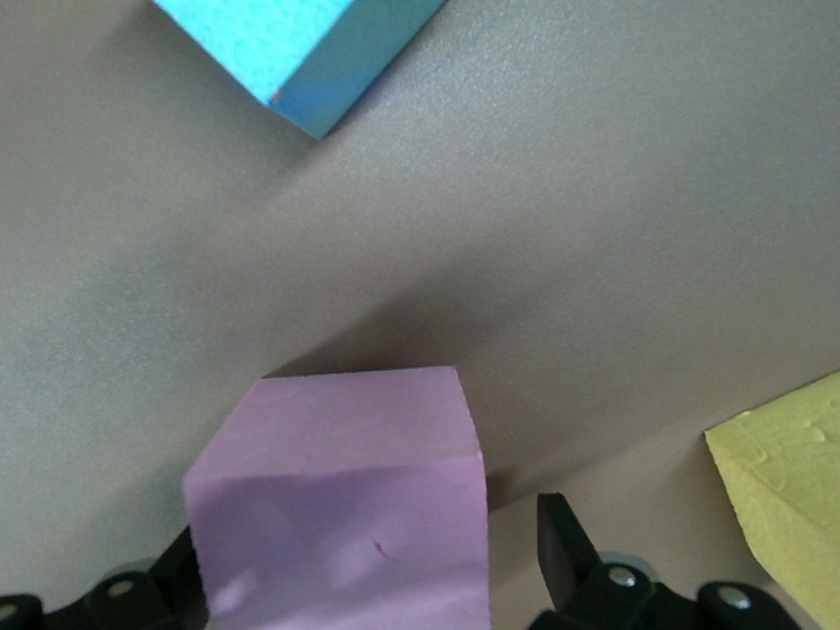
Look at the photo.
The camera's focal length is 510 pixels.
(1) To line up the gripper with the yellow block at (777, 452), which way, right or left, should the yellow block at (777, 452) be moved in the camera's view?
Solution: Left.
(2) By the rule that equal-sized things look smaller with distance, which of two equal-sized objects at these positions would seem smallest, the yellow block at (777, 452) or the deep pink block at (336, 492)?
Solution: The yellow block.
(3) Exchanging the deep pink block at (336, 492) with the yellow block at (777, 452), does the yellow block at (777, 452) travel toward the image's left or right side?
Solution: Left.
